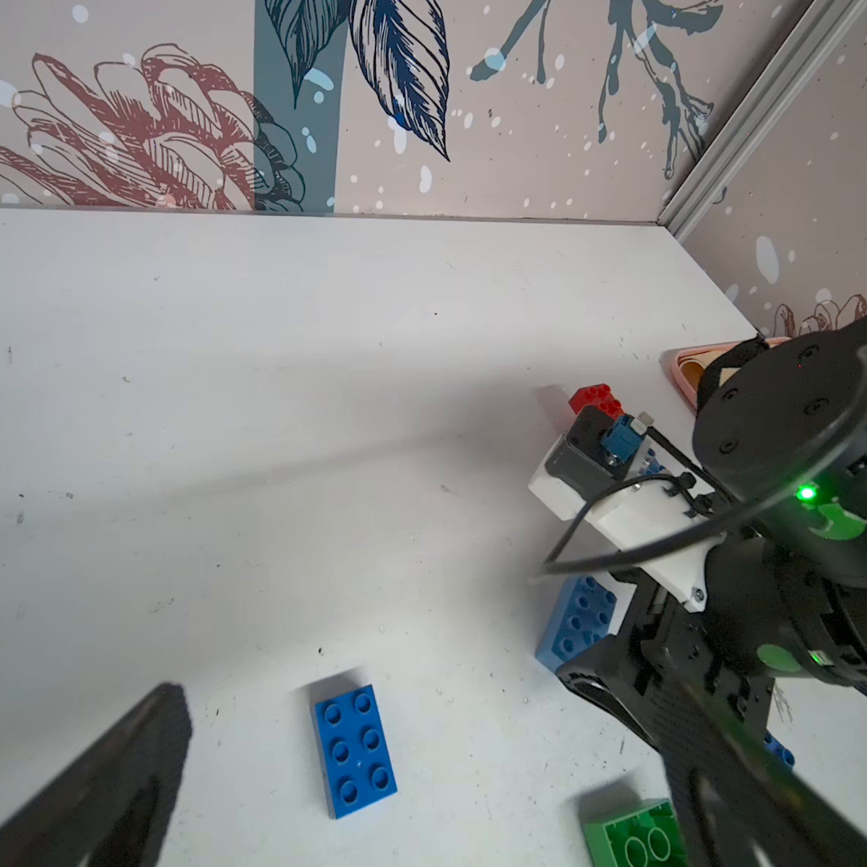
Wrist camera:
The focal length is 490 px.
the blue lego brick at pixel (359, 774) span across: 3.2 cm
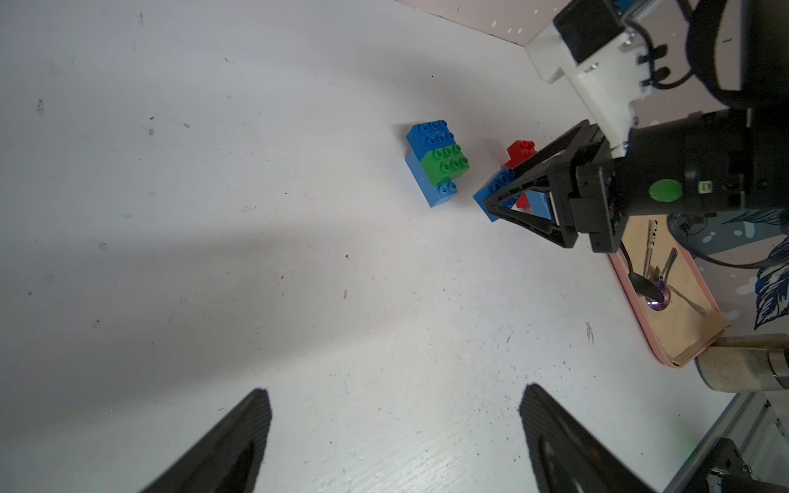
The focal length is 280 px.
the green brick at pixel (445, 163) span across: 3.5 cm
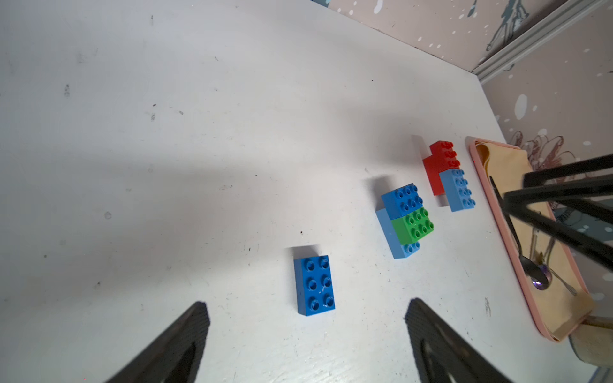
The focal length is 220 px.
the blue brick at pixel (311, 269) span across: 3.5 cm
